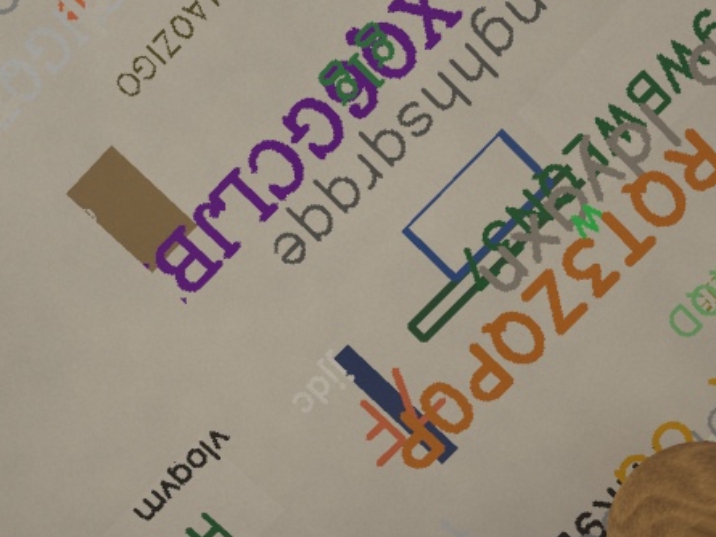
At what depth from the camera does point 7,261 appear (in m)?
0.16

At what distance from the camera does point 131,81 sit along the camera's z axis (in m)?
0.16

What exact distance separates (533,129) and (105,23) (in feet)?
0.31

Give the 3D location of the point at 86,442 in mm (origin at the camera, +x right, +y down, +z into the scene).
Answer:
(-62, 40, 170)

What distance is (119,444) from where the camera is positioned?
170mm

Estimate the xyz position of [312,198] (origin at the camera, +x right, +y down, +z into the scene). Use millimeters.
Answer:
(-10, -15, 162)

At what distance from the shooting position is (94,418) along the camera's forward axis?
6.65 inches

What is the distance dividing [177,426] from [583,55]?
0.12 meters

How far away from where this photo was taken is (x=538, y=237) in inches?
6.47

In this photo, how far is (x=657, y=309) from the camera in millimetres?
168

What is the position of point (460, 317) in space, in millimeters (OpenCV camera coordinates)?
(23, 11, 167)

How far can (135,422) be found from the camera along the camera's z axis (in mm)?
169

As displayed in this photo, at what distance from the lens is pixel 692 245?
16.5 cm

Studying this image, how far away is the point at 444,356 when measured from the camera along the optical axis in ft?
0.55
